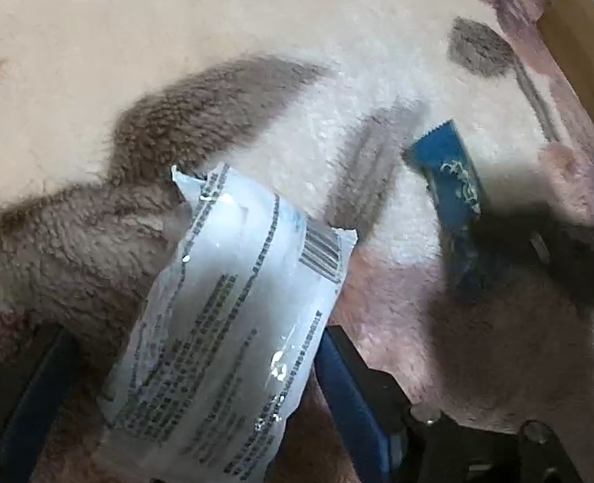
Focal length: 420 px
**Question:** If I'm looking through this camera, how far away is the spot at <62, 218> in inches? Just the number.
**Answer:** 4.6

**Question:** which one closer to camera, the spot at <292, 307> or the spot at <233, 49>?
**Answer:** spot at <292, 307>

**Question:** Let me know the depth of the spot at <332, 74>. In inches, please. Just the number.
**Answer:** 6.8

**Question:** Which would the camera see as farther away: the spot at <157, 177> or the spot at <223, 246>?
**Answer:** spot at <157, 177>

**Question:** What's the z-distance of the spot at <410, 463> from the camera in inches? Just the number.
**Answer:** 3.0

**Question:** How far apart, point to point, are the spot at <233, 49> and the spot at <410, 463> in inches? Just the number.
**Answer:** 6.2

